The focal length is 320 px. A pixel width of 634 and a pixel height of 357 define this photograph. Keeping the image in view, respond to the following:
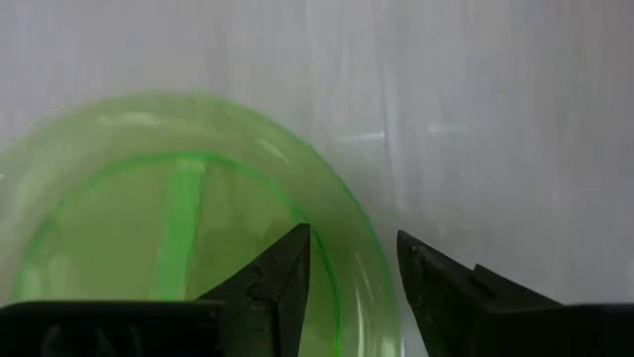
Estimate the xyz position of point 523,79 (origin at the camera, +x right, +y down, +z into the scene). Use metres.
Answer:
(0.073, -0.035, 0.113)

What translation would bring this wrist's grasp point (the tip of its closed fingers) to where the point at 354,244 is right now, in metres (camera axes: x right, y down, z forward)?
(0.002, 0.004, 0.005)

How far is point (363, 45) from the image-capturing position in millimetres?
117

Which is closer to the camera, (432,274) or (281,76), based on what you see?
(432,274)

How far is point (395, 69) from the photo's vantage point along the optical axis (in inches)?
4.56

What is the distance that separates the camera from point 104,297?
11.6 centimetres

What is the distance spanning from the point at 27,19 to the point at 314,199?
13.4 centimetres

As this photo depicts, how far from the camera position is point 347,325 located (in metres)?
0.113

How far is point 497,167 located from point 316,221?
66 mm

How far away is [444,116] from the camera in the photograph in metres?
0.114

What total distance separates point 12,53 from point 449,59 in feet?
0.552

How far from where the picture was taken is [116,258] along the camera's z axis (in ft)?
0.385

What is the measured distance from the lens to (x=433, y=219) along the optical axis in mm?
112

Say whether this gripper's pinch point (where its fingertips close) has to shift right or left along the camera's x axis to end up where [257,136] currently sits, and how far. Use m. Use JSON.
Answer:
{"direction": "left", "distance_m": 0.033}

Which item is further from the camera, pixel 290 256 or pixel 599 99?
pixel 599 99

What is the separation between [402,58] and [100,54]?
0.116 meters

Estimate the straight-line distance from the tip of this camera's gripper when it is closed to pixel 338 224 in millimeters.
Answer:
7

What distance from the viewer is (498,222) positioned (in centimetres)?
11.0

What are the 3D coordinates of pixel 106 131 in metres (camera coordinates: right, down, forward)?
(-0.081, -0.018, 0.121)

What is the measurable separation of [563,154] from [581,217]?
0.022 metres

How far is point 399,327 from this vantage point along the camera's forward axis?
0.111 m

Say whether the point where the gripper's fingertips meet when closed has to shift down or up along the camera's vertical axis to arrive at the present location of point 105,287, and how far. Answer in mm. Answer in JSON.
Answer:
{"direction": "down", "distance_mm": 21}

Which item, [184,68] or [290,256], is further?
[184,68]

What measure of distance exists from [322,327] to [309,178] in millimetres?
53

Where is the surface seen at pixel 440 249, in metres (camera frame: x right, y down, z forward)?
(0.042, 0.024, 0.111)
